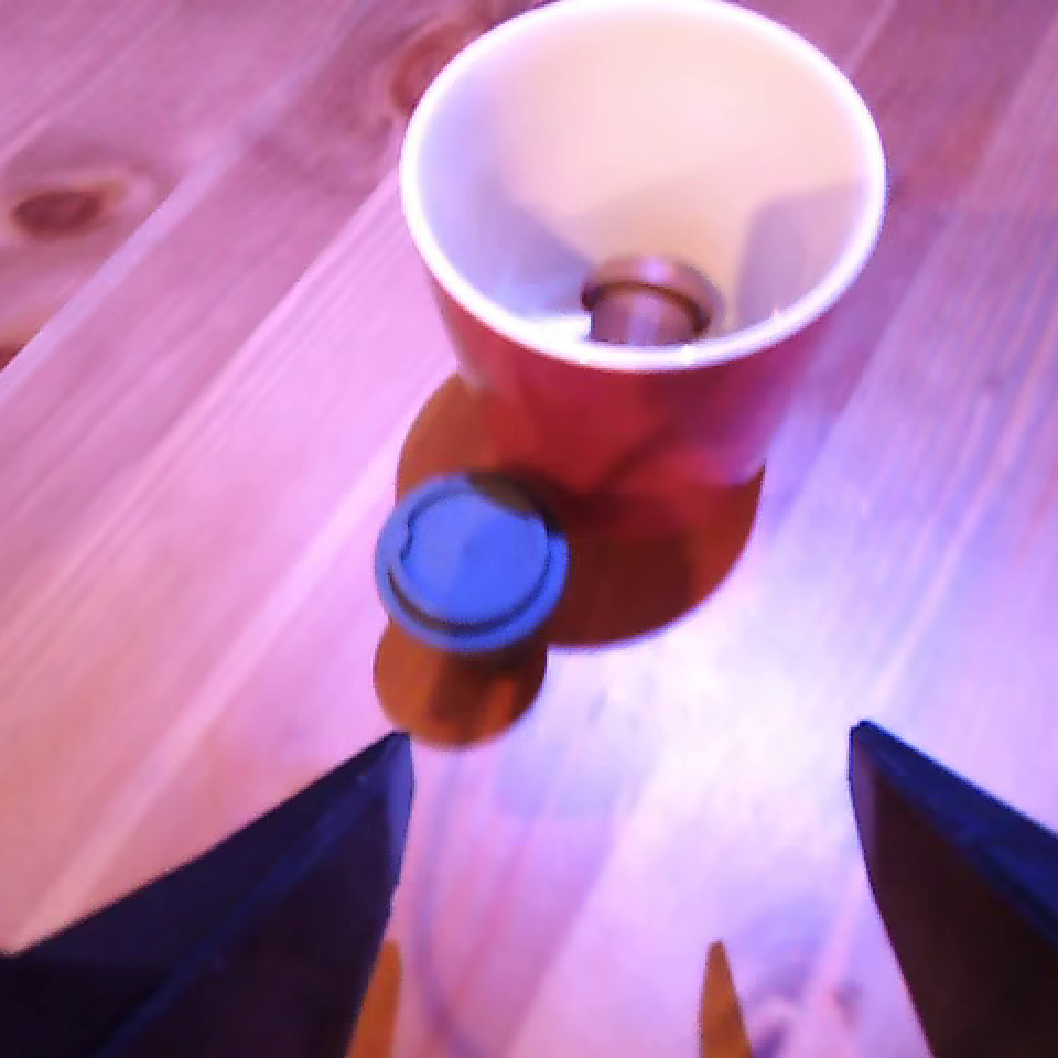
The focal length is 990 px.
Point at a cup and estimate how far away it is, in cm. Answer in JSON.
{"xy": [602, 131], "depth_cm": 20.4}
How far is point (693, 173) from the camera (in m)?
0.21
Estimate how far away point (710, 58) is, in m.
0.19
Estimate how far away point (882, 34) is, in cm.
29.5
